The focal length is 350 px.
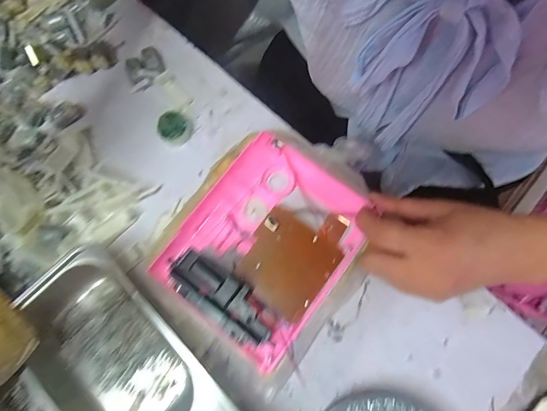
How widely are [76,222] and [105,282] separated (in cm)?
6.7

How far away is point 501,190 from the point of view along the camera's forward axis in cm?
44.0

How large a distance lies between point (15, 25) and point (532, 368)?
0.621m

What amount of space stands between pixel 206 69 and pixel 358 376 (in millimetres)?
345

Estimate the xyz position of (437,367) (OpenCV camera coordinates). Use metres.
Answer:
(0.145, 0.143, 0.304)

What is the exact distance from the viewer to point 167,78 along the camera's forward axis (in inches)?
14.93

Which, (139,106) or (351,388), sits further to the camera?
(139,106)

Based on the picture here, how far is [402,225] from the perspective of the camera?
26.0 centimetres

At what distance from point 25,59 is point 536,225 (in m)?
0.522

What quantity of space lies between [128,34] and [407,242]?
1.239 ft

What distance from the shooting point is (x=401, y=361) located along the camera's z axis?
0.305m

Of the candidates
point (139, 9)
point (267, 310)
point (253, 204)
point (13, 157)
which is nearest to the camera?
point (267, 310)

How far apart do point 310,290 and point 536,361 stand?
8.33 inches

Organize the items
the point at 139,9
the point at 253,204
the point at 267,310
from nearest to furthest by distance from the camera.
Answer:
the point at 267,310 → the point at 253,204 → the point at 139,9

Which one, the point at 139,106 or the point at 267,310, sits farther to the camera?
the point at 139,106

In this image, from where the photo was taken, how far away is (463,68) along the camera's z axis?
0.714 ft

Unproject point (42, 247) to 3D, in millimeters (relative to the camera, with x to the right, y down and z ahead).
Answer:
(-216, 39, 323)

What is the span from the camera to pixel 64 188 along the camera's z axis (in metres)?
0.339

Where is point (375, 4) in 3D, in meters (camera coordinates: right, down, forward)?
(0.067, -0.133, 0.229)

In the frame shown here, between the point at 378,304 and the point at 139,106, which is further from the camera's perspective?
the point at 139,106

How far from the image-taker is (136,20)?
0.405 m

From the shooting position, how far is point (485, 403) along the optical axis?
29.8 cm

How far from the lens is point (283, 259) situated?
0.295 meters
